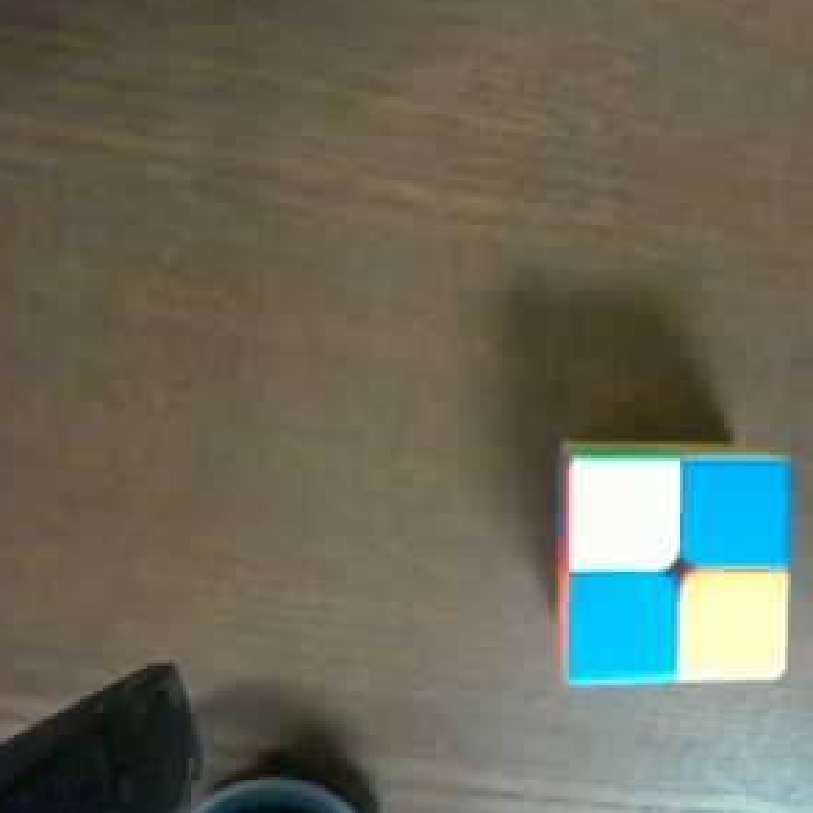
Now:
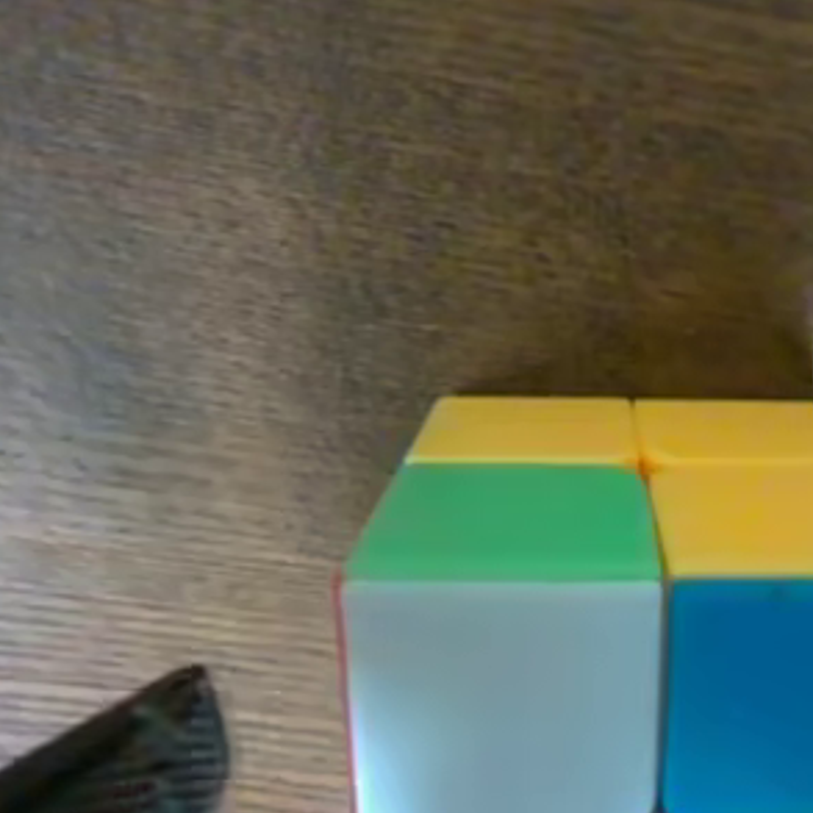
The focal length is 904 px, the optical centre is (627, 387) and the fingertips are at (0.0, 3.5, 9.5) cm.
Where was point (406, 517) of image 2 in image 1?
[582, 451]
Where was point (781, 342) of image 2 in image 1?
[710, 416]
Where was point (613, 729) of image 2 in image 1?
[664, 519]
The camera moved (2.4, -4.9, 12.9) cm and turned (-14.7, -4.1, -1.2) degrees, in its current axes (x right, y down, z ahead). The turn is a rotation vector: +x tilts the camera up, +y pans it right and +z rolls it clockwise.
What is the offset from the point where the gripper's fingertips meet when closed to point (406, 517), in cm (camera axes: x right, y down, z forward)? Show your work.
Match in image 1: (582, 451)
Lens distortion: small
Without the rotation = (582, 451) rotated by (14.7, 4.1, 1.2) degrees = (648, 217)
Parallax in y = 217 − 517 = -300 px
Pixels from centre = 217 − 387 = -170 px
Depth = (focal length × move down − pixels from centre × move ahead) ÷ parallax = (904 × (-4.9) − (-170) × 12.9) ÷ (-300) = (-4429.6 − (-2193)) ÷ (-300) = -2236.6 ÷ (-300) = 7.5 cm
Right of the camera = (x − centre x) × depth ÷ focal length = (406 − 627) × 7.5 ÷ 904 = -1.8 cm
Down from the camera = (y − centre y) × depth ÷ focal length = (517 − 387) × 7.5 ÷ 904 = 1.1 cm
Offset = (right, down, depth) − fingertips = (-1.8, 1.1, 7.5) − (0.0, 3.5, 9.5) = (-1.8, -2.4, -2.0) cm
Between the fingers? no
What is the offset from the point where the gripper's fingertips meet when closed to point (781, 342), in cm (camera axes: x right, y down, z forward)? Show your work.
Match in image 1: (710, 416)
Lens distortion: small
Without the rotation = (710, 416) rotated by (14.7, 4.1, 1.2) degrees = (781, 182)
Parallax in y = 182 − 342 = -160 px
Pixels from centre = 182 − 387 = -205 px
Depth = (focal length × move down − pixels from centre × move ahead) ÷ parallax = (904 × (-4.9) − (-205) × 12.9) ÷ (-160) = (-4429.6 − (-2644.5)) ÷ (-160) = -1785.1 ÷ (-160) = 11.2 cm
Right of the camera = (x − centre x) × depth ÷ focal length = (781 − 627) × 11.2 ÷ 904 = 1.9 cm
Down from the camera = (y − centre y) × depth ÷ focal length = (342 − 387) × 11.2 ÷ 904 = -0.6 cm
Offset = (right, down, depth) − fingertips = (1.9, -0.6, 11.2) − (0.0, 3.5, 9.5) = (1.9, -4.1, 1.7) cm
Between the fingers? no
